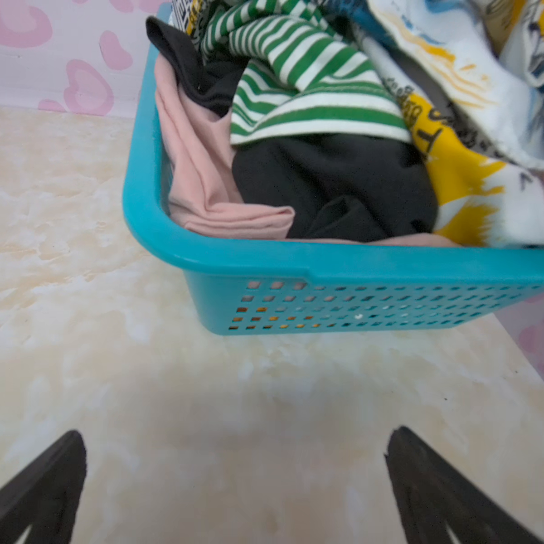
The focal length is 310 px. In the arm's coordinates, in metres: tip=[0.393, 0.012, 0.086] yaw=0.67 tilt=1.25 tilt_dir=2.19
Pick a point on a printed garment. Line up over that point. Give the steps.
Printed garment: pixel (496, 212)
Where the gripper would land: (210, 495)
Offset right in the picture ~ 0.092 m
Offset up in the picture ~ 0.062 m
Picture right, in the arm's axes = (cos(yaw), sin(yaw)) = (cos(0.67), sin(0.67)) = (0.784, 0.621)
Picture up, in the arm's axes = (-sin(yaw), cos(yaw)) = (-0.621, 0.784)
Move = offset right * picture right + offset up * picture up = 0.092 * (0.784, 0.621) + 0.062 * (-0.621, 0.784) = (0.034, 0.106) m
Goal = tip + move = (0.393, 0.012) + (0.034, 0.106) = (0.427, 0.118) m
Distance to move = sqrt(0.034**2 + 0.106**2) = 0.111 m
Lined up before the move (within 0.02 m)? 0.111 >= 0.02, so no
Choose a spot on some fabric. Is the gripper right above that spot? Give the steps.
Fabric: pixel (208, 208)
Where the gripper would land: (210, 495)
Offset right in the picture ~ -0.014 m
Offset up in the picture ~ 0.068 m
Picture right, in the arm's axes = (cos(yaw), sin(yaw)) = (cos(0.67), sin(0.67)) = (0.784, 0.621)
Picture up, in the arm's axes = (-sin(yaw), cos(yaw)) = (-0.621, 0.784)
Move = offset right * picture right + offset up * picture up = -0.014 * (0.784, 0.621) + 0.068 * (-0.621, 0.784) = (-0.053, 0.045) m
Goal = tip + move = (0.393, 0.012) + (-0.053, 0.045) = (0.340, 0.057) m
Distance to move = sqrt((-0.053)**2 + 0.045**2) = 0.070 m
Lined up (within 0.02 m)? 0.070 >= 0.02, so no
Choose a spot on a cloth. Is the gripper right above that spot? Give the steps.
Cloth: pixel (353, 184)
Where the gripper would land: (210, 495)
Offset right in the picture ~ 0.042 m
Offset up in the picture ~ 0.074 m
Picture right, in the arm's axes = (cos(yaw), sin(yaw)) = (cos(0.67), sin(0.67)) = (0.784, 0.621)
Picture up, in the arm's axes = (-sin(yaw), cos(yaw)) = (-0.621, 0.784)
Move = offset right * picture right + offset up * picture up = 0.042 * (0.784, 0.621) + 0.074 * (-0.621, 0.784) = (-0.013, 0.084) m
Goal = tip + move = (0.393, 0.012) + (-0.013, 0.084) = (0.380, 0.096) m
Distance to move = sqrt((-0.013)**2 + 0.084**2) = 0.085 m
Lined up (within 0.02 m)? 0.085 >= 0.02, so no
